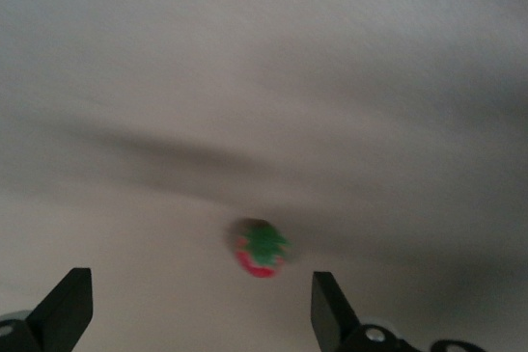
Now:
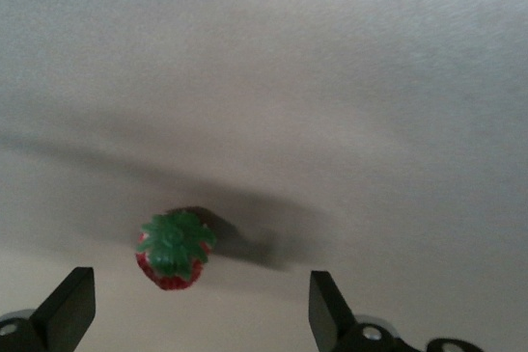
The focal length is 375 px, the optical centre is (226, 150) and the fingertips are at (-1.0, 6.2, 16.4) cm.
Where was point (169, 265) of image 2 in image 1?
[263, 261]
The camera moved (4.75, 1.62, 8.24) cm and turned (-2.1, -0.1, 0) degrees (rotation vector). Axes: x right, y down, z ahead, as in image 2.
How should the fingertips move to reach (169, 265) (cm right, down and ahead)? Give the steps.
Same point in image 1: (263, 261)
Lens distortion: small
With the camera's turn undone = (263, 261) rotated by (2.1, 0.1, 0) degrees = (263, 246)
Disparity in x = 263 - 169 = 94 px
Pixels from centre = 263 - 226 = 37 px
Depth = (focal length × move right - pixels from centre × move ahead) / disparity = (375 × 4.75 - 37 × 8.24) / 94 = (1781.25 - 304.88) / 94 = 1476.37 / 94 = 15.7 cm
Right of the camera = (x - centre x) × depth / focal length = (169 - 226) × 15.7 / 375 = -2.4 cm
Down from the camera = (y - centre y) × depth / focal length = (265 - 150) × 15.7 / 375 = 4.8 cm
From the fingertips = (right, down, depth) - fingertips = (-2.4, 4.8, 15.7) - (-1.0, 6.2, 16.4) = (-1.4, -1.4, -0.7) cm
Between the fingers? maybe
